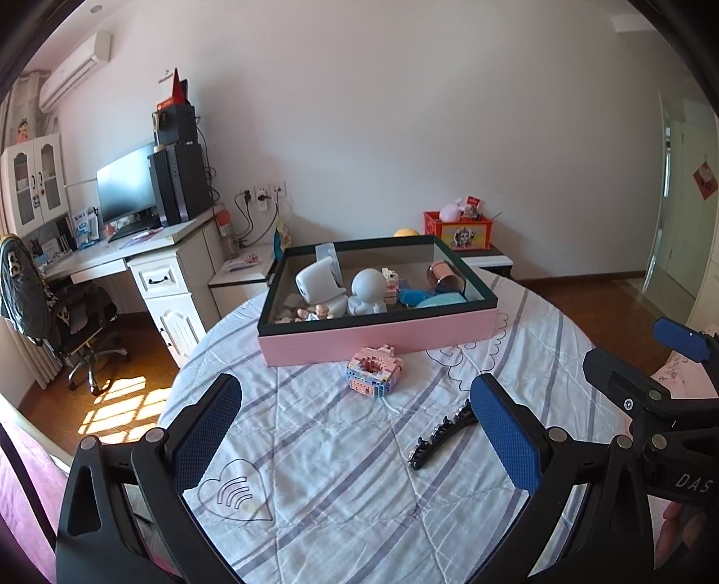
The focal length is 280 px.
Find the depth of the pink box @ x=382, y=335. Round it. It's about 0.30 metres away.
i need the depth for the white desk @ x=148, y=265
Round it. About 0.93 metres from the camera.
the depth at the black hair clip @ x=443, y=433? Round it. Somewhere near 0.21 metres.
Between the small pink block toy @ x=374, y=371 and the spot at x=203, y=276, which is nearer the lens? the small pink block toy @ x=374, y=371
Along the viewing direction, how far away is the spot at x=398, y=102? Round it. Approximately 1.16 metres.
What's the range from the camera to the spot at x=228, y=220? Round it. Somewhere near 1.32 metres.
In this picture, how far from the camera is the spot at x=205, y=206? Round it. 1.22 metres.
